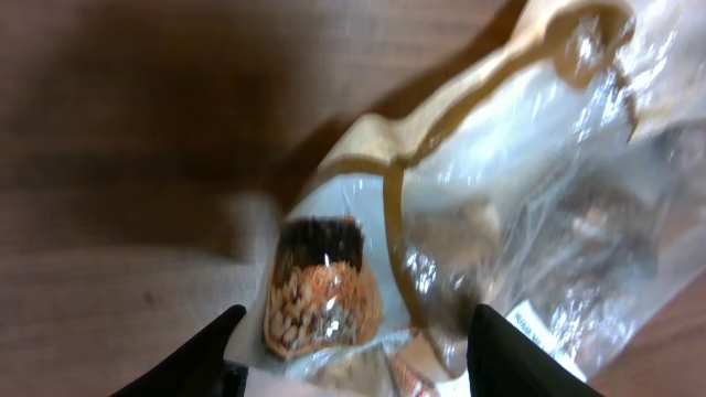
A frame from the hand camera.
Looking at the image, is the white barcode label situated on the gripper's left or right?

right

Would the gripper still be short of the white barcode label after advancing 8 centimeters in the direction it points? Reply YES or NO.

NO

